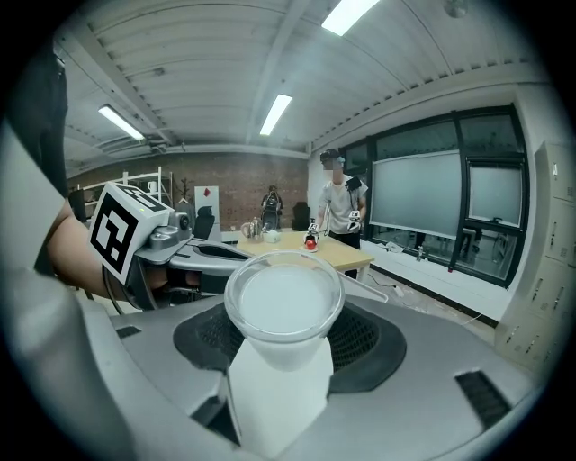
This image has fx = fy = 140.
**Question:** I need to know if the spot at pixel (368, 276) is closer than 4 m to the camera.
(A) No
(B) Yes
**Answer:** (B)

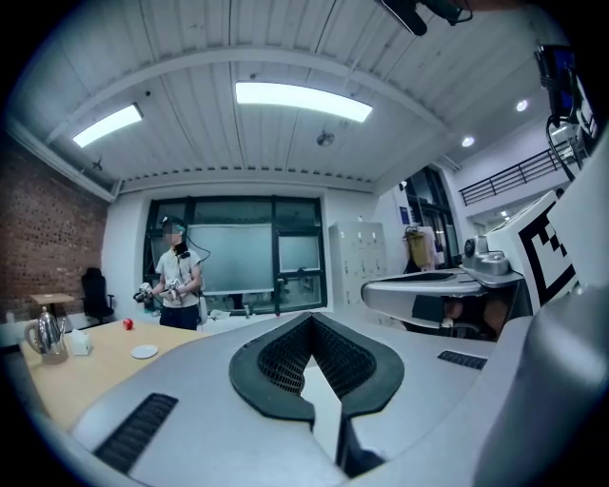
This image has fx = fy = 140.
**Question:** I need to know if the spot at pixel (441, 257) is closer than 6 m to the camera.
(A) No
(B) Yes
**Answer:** (B)

